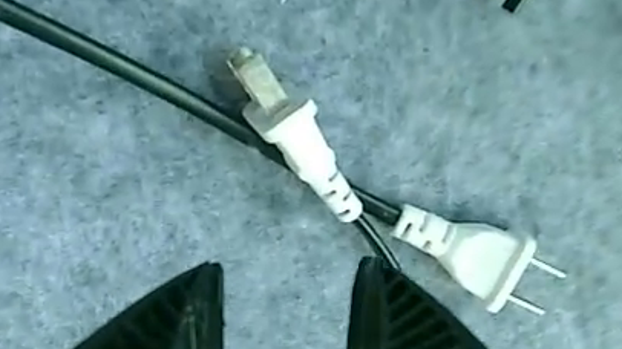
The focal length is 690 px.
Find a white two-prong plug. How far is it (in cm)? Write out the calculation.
Pixel: (486, 259)
Edges: (456, 281), (498, 228)
Apparent span = sqrt((498 - 456)^2 + (281 - 228)^2) = 68 px
Actual span: about 2.0 cm
Depth = focal length * actual span / apparent span = 690 * 2.0 / 68 = 20.3 cm
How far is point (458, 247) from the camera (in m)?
0.200
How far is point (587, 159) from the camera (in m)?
0.207
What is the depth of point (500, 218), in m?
0.210
